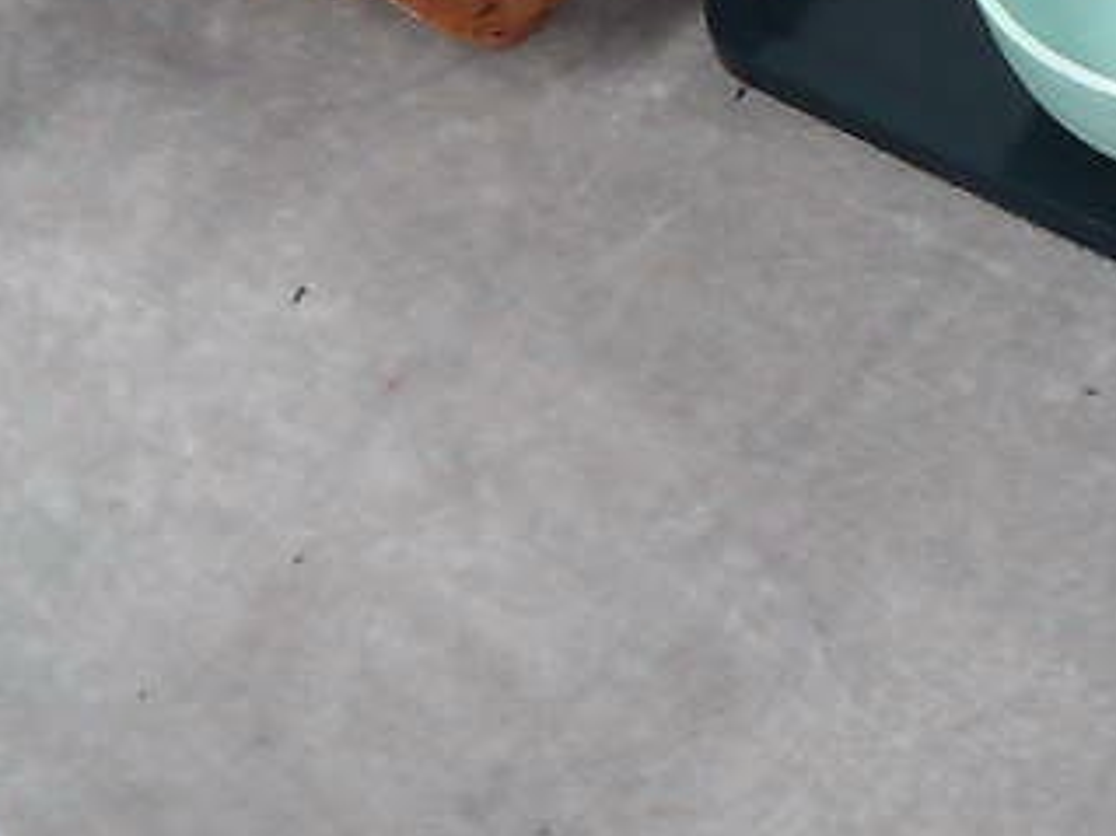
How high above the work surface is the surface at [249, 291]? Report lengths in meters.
0.000 meters

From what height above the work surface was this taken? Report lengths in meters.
0.303 meters

